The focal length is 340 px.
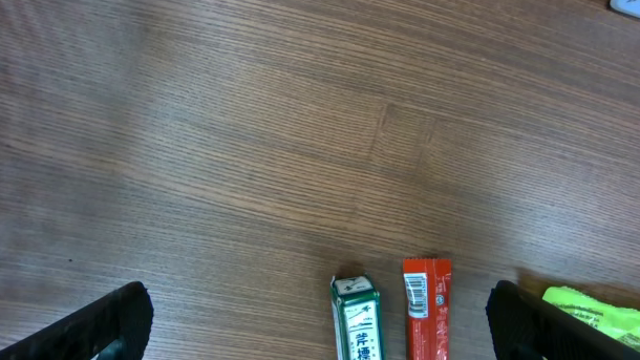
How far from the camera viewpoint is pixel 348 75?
23.3 cm

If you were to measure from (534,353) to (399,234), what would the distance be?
0.171 m

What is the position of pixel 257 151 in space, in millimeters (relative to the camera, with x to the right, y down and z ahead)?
(-42, -19, 233)

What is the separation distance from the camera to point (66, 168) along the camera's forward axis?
8.72 inches

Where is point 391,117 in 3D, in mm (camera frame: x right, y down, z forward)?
(50, -44, 239)

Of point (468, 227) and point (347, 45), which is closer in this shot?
point (347, 45)

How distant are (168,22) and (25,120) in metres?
0.110

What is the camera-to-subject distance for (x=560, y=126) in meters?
0.253

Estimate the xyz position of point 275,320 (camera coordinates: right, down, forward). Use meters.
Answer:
(-0.032, 0.102, 0.247)

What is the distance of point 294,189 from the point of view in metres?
0.238

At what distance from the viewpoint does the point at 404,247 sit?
25.1cm

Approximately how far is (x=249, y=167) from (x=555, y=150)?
228mm

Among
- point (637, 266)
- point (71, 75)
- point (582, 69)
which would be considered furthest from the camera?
point (637, 266)

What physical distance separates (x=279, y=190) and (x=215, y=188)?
0.043 metres

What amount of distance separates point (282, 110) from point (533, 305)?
0.187 meters

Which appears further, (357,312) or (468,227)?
(468,227)

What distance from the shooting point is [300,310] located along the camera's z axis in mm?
248

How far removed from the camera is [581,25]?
246mm

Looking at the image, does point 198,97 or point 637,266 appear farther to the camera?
point 637,266

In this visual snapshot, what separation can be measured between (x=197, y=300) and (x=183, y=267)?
0.026 metres

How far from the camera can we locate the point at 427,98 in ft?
0.790

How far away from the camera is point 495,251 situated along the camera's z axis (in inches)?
10.19

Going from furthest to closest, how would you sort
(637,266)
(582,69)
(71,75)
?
(637,266), (582,69), (71,75)
